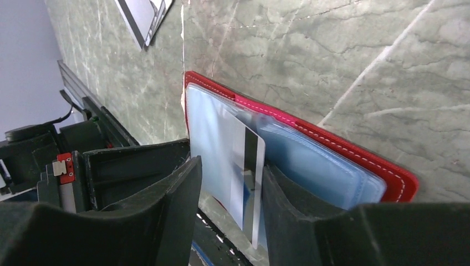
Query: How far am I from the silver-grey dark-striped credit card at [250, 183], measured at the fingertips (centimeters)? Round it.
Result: 2
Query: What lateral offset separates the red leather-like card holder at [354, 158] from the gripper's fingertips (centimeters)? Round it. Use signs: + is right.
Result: 6
